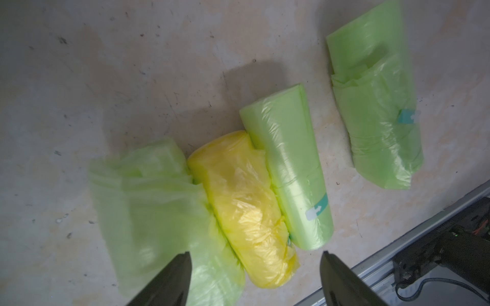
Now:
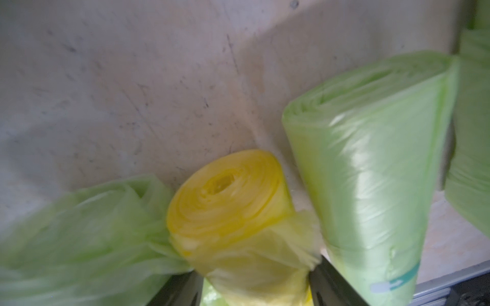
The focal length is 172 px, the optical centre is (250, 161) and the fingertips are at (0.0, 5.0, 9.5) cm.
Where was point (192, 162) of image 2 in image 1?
[198, 140]
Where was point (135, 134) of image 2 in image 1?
[167, 120]
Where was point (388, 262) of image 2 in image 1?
[308, 189]
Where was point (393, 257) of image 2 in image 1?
[309, 184]
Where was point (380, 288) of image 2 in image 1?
[311, 214]
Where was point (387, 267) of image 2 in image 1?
[309, 193]
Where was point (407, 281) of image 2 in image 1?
[324, 207]
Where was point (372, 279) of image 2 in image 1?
[304, 207]
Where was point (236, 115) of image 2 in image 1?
[226, 112]
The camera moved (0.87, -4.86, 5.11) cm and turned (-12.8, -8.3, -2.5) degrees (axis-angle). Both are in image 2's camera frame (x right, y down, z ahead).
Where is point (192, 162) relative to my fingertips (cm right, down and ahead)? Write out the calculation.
Match in image 1: (198, 140)
Lens distortion: small
Corrected for the turn = (198, 140) rotated by (12.8, 8.3, 2.5) degrees = (224, 99)
Disparity in y = 99 - 162 = -63 px
Pixels from centre = 99 - 161 = -62 px
Depth = (focal length * move down - pixels from centre * move ahead) / disparity = (172 * (-4.86) - (-62) * 5.11) / (-63) = (-835.92 - (-316.82)) / (-63) = -519.1 / (-63) = 8.2 cm
Right of the camera = (x - centre x) * depth / focal length = (192 - 250) * 8.2 / 172 = -2.8 cm
Down from the camera = (y - centre y) * depth / focal length = (162 - 161) * 8.2 / 172 = 0.0 cm
From the fingertips = (right, down, depth) - fingertips = (-2.8, 0.0, 8.2) - (0.0, 5.0, 9.5) = (-2.8, -5.0, -1.3) cm
Between the fingers? no
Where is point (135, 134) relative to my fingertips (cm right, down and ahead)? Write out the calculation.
Match in image 1: (167, 120)
Lens distortion: small
Corrected for the turn = (167, 120) rotated by (12.8, 8.3, 2.5) degrees = (193, 77)
Disparity in x = 193 - 135 = 58 px
Pixels from centre = 193 - 250 = -57 px
Depth = (focal length * move right - pixels from centre * move ahead) / disparity = (172 * 0.87 - (-57) * 5.11) / 58 = (149.64 - (-291.27)) / 58 = 440.91 / 58 = 7.6 cm
Right of the camera = (x - centre x) * depth / focal length = (135 - 250) * 7.6 / 172 = -5.1 cm
Down from the camera = (y - centre y) * depth / focal length = (134 - 161) * 7.6 / 172 = -1.2 cm
From the fingertips = (right, down, depth) - fingertips = (-5.1, -1.2, 7.6) - (0.0, 5.0, 9.5) = (-5.1, -6.2, -1.9) cm
Between the fingers? no
